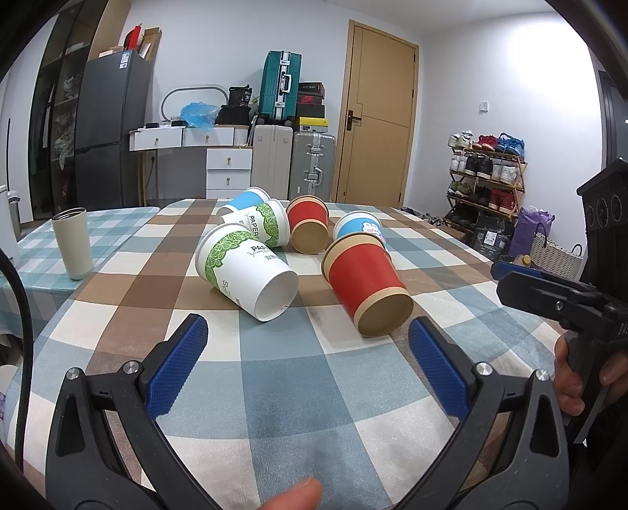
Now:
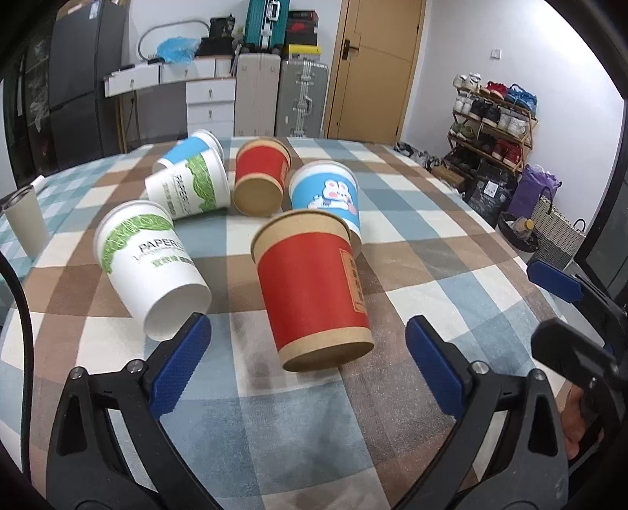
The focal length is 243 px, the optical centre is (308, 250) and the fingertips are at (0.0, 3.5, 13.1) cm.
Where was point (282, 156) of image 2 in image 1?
[324, 210]
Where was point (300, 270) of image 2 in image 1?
[365, 262]
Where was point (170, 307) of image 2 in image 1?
[270, 293]
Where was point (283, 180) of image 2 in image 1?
[327, 227]
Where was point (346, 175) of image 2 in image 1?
[375, 220]
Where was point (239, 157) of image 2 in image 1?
[289, 210]
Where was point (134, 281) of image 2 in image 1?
[248, 269]
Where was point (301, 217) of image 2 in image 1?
[357, 236]
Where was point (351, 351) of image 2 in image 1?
[397, 316]
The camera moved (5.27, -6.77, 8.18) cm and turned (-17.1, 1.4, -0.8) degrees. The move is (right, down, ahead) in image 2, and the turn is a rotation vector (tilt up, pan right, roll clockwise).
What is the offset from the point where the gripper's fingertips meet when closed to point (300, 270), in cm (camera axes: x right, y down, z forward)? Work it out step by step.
Same point in image 1: (365, 262)
Lens distortion: small
Corrected for the turn = (365, 262) rotated by (17.1, -1.4, 0.8) degrees = (361, 189)
Parallax in y = 189 - 270 = -81 px
Pixels from centre = 189 - 250 = -61 px
Depth = (focal length * move down - pixels from centre * move ahead) / parallax = (243 * (-6.77) - (-61) * 8.18) / (-81) = (-1645.11 - (-498.98)) / (-81) = -1146.13 / (-81) = 14.1 cm
Right of the camera = (x - centre x) * depth / focal length = (300 - 308) * 14.1 / 243 = -0.5 cm
Down from the camera = (y - centre y) * depth / focal length = (270 - 250) * 14.1 / 243 = 1.2 cm
Offset = (right, down, depth) - fingertips = (-0.5, 1.2, 14.1) - (0.0, 3.5, 13.1) = (-0.5, -2.3, 1.0) cm
Is that point where the fingertips would close? no
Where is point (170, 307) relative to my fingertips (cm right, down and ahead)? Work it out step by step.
Same point in image 1: (270, 293)
Lens distortion: too large to triangulate
Depth by eye: about 13.0 cm
Right of the camera: about -8.5 cm
Down from the camera: about 3.5 cm
Offset = (right, down, depth) - fingertips = (-8.5, 3.5, 13.0) - (0.0, 3.5, 13.1) = (-8.5, 0.0, -0.1) cm
Is that point where the fingertips would close? no
